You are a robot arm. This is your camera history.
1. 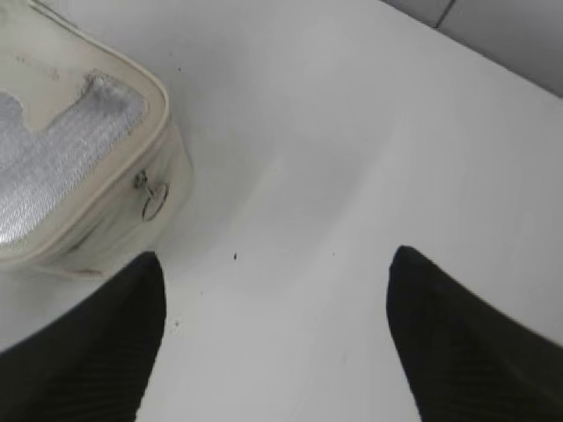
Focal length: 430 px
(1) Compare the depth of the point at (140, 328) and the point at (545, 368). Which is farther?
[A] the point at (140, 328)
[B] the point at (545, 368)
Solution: [A]
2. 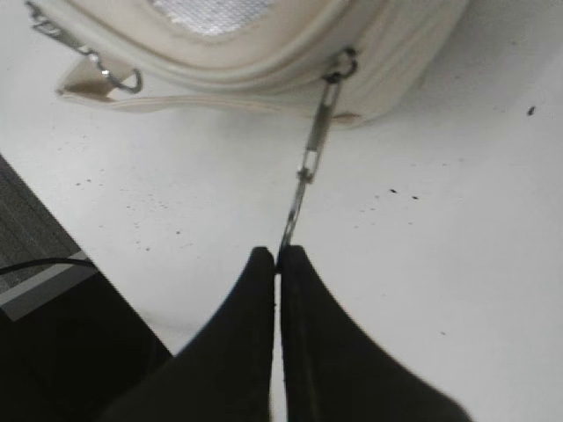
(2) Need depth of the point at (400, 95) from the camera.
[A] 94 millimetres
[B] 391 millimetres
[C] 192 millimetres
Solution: [C]
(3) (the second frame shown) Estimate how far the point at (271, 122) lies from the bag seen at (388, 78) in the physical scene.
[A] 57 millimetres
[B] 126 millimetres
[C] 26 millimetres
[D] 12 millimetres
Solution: [A]
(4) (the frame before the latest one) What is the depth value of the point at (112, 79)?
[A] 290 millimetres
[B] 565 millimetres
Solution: [A]
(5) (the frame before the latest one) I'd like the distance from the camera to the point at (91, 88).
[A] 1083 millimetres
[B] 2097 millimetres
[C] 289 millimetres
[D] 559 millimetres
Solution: [C]
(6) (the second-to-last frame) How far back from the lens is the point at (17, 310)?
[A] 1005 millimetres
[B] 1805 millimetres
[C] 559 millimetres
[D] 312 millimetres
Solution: [D]
